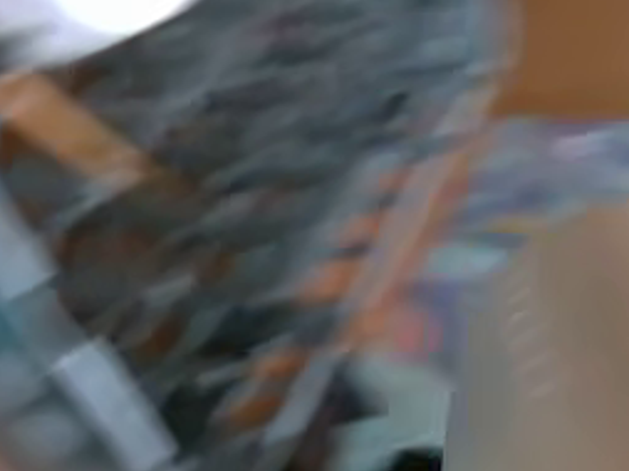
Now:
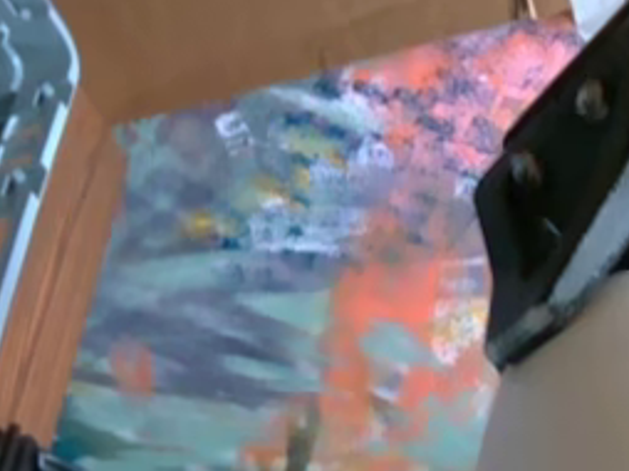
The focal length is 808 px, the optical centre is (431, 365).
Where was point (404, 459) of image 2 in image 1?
out of view
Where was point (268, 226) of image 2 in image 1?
hidden
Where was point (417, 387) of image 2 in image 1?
out of view
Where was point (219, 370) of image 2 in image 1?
hidden
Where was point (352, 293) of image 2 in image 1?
out of view
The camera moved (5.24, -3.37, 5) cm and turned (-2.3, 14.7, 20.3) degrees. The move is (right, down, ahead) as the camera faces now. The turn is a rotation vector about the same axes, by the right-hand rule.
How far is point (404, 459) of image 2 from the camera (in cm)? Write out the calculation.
Match in image 1: out of view, so can't triangulate
Estimated depth ≈ 121.5 cm
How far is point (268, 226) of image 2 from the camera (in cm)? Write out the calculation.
Match in image 1: hidden, so can't triangulate
Estimated depth ≈ 91.0 cm
